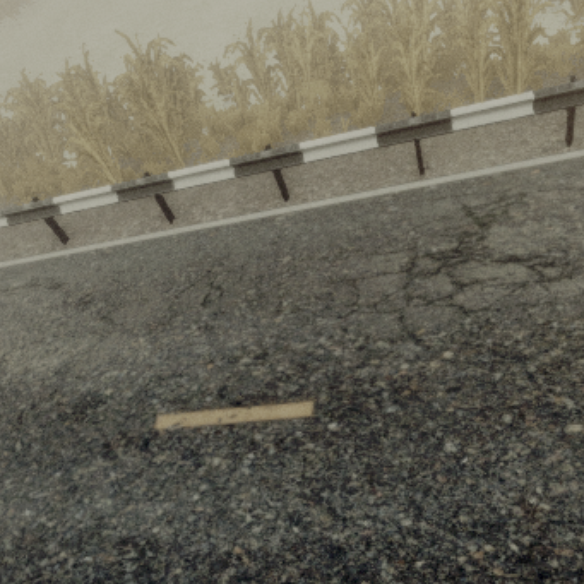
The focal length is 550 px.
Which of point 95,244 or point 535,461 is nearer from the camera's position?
point 535,461

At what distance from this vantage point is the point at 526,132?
8005 millimetres

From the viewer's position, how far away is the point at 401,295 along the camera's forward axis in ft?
20.0

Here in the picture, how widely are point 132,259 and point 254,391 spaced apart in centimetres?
373

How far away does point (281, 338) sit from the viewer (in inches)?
244

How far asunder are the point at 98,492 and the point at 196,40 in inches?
624

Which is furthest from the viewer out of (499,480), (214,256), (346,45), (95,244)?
(346,45)

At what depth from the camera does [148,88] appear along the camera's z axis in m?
9.83

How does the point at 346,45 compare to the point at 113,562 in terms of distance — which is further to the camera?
the point at 346,45

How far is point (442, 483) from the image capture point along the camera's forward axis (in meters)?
4.37

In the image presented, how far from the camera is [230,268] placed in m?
7.55

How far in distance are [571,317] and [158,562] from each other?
4.48 metres

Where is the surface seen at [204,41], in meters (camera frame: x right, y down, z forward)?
(-2.54, -7.30, 17.72)

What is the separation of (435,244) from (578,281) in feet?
5.54

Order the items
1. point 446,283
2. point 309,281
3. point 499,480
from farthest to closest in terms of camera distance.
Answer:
point 309,281 → point 446,283 → point 499,480

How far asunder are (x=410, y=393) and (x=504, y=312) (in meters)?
1.32

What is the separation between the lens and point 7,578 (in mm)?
5087

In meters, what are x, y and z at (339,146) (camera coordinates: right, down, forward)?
(0.67, -1.91, 7.73)

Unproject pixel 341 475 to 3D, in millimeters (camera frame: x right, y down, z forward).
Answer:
(451, 1658, 4722)

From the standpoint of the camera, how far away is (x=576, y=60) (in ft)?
29.4

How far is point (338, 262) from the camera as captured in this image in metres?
6.90

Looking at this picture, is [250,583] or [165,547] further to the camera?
[165,547]

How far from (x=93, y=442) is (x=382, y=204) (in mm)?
4698
